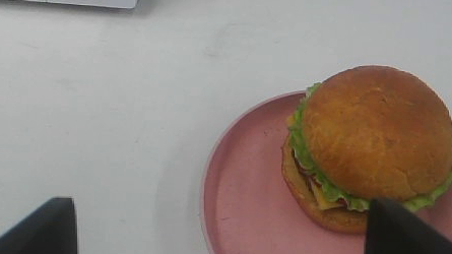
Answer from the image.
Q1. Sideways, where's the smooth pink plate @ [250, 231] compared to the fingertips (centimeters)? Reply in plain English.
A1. 2.4 centimetres right, approximately.

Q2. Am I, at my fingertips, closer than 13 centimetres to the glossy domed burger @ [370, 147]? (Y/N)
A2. N

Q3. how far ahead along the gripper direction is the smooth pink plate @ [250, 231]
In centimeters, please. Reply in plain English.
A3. The smooth pink plate @ [250, 231]: 21.3 centimetres.

